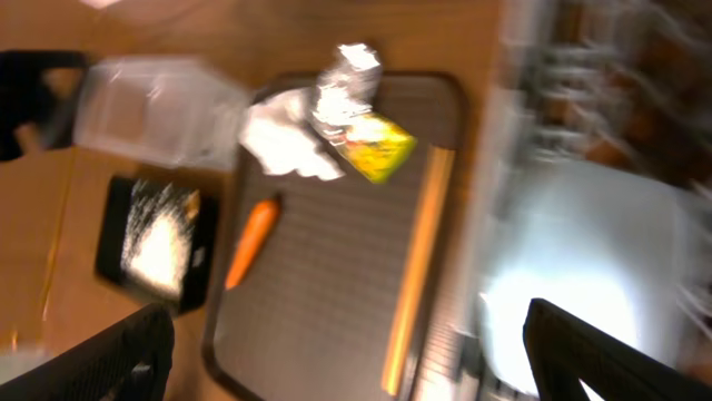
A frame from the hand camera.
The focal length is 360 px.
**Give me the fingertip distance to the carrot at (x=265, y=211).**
36 centimeters

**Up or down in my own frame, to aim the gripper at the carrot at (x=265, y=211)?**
down

